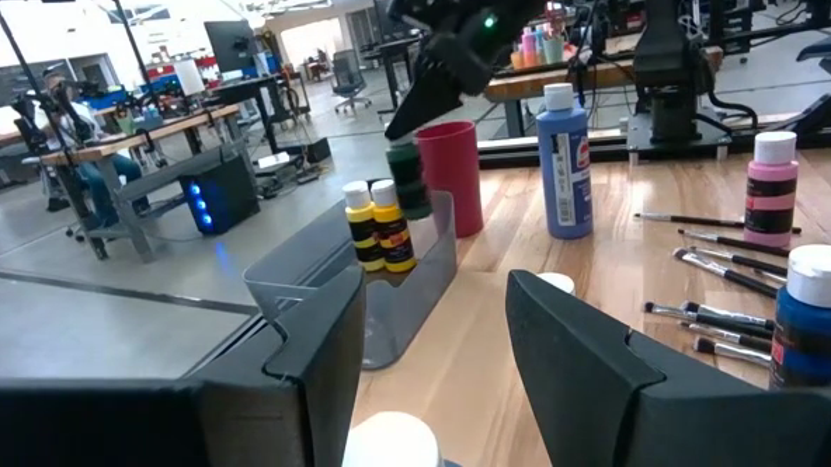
Prompt: Along the approach direction, how far is the small pink bottle near <775, 166> past the fingertips in cm?
Response: 27.3 cm.

Prompt: right of the claw: the red cup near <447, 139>?
Response: Yes.

Prompt: Per the end effector's camera, does it need to go up or down to point at the white bottle cap near <559, 90>?
Response: Up.

